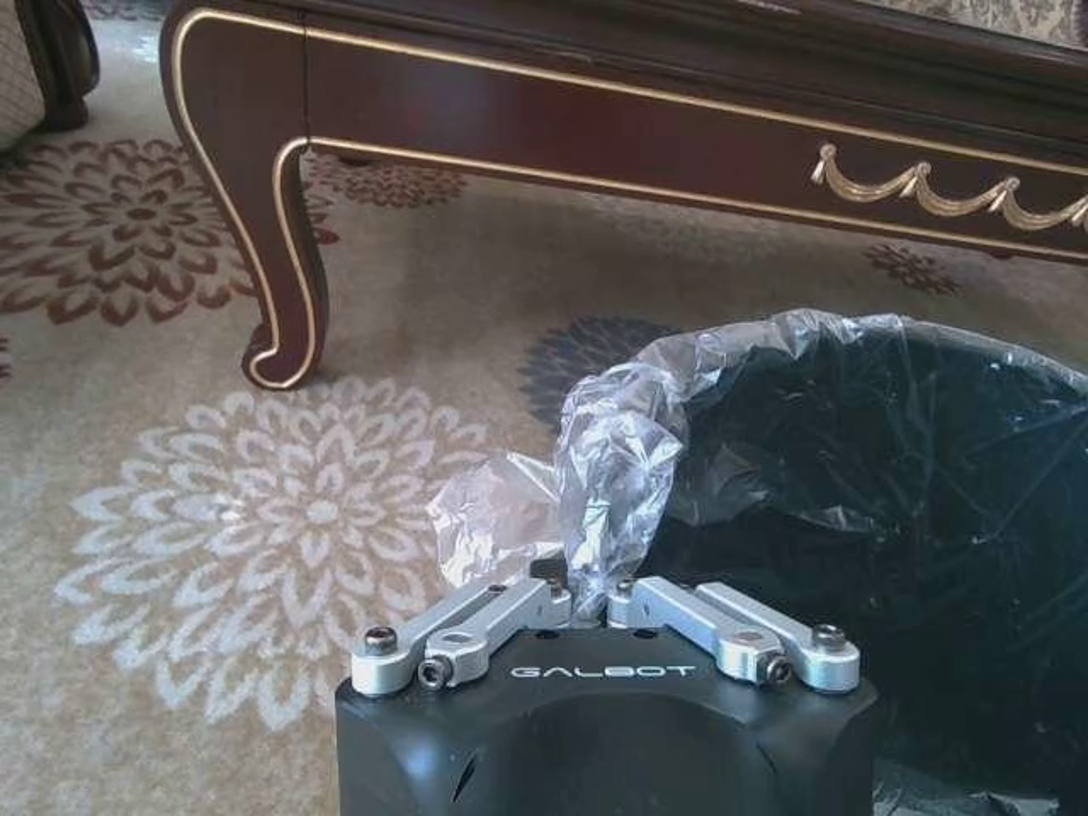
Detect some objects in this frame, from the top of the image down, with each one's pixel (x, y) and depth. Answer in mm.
beige upholstered chair: [48, 53]; 1099 mm
dark wood coffee table: [845, 114]; 653 mm

